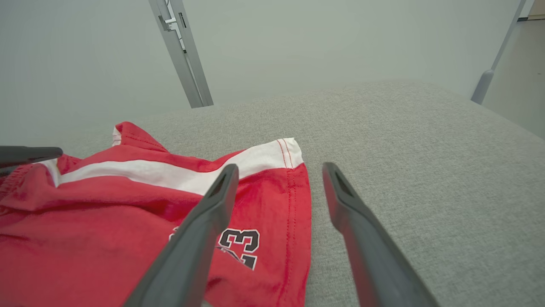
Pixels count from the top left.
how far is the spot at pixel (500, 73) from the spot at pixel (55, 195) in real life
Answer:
The spot at pixel (500, 73) lies at a distance from the spot at pixel (55, 195) of about 112.8 cm.
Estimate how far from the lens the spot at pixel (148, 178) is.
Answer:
The spot at pixel (148, 178) appears at a camera distance of 18.5 cm.
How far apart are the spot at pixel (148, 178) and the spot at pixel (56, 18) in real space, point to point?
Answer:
A straight line from the spot at pixel (148, 178) to the spot at pixel (56, 18) would be 65.8 cm long.
